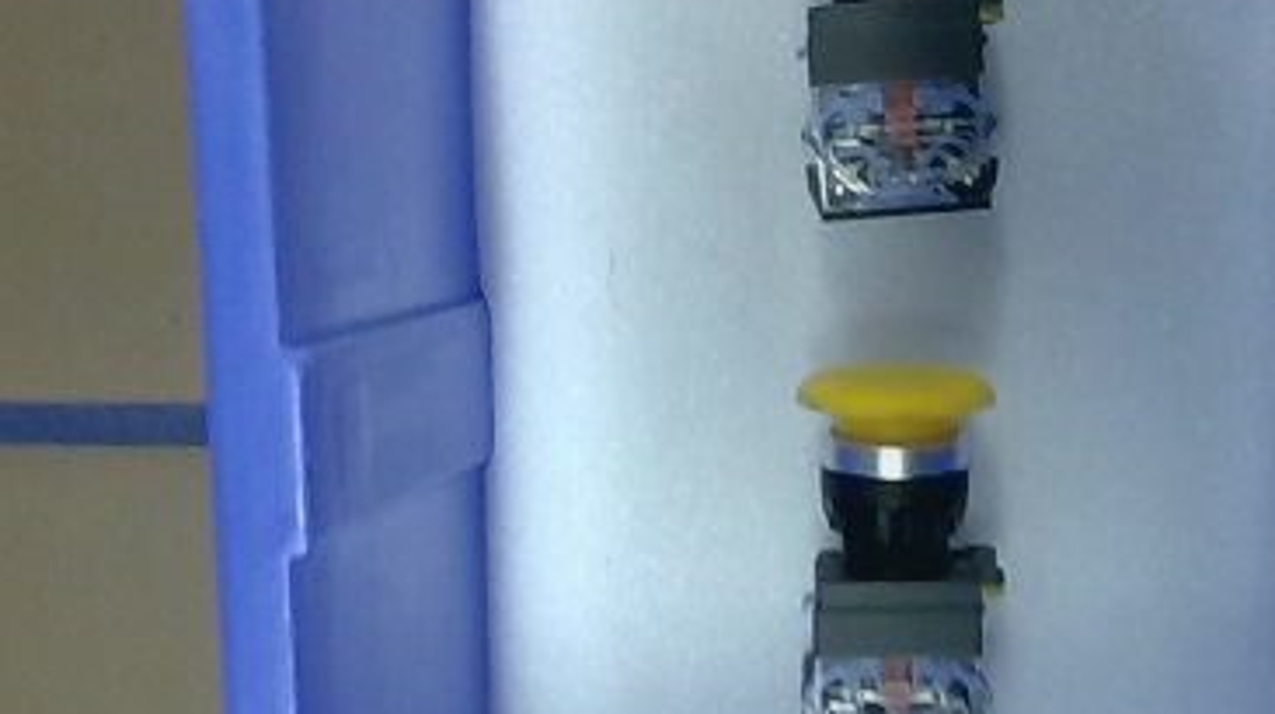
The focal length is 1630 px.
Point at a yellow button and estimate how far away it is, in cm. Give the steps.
Pixel: (903, 405)
Opposite edges: (806, 405), (991, 405)
Size in the image = 991 − 806 = 185 px
Physical size ≈ 3.6 cm
Distance = focal length × physical size ÷ size in the image = 1630 × 3.6 ÷ 185 = 31.7 cm
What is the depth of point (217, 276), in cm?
23.4
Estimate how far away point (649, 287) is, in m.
0.326
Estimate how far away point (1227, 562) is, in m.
0.335
